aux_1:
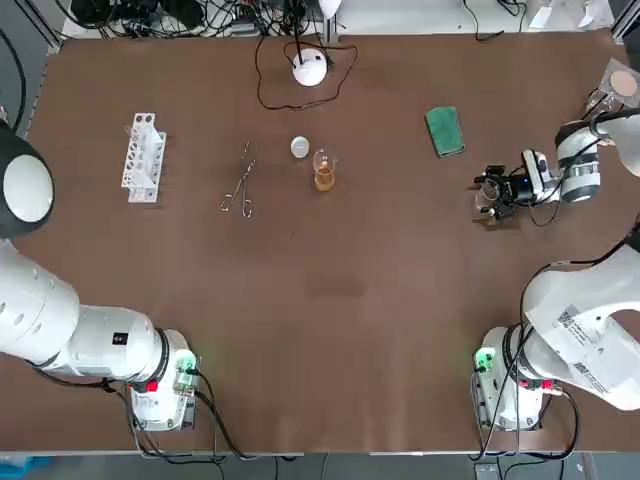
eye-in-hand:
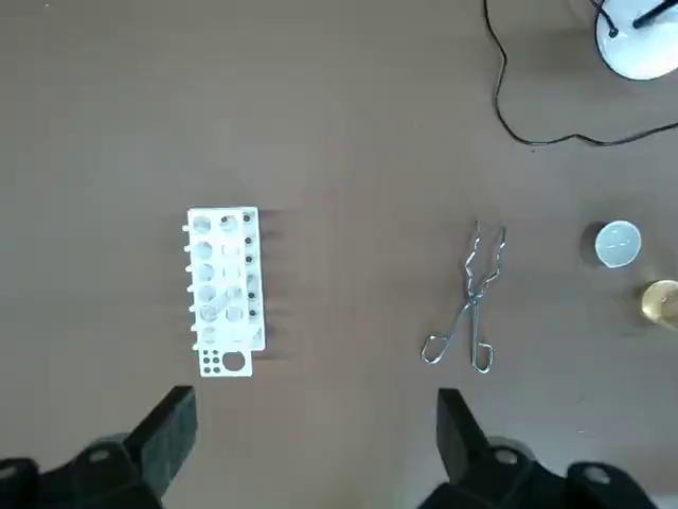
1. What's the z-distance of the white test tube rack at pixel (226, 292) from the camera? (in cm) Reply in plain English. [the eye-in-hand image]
The z-distance from the camera to the white test tube rack at pixel (226, 292) is 53.4 centimeters.
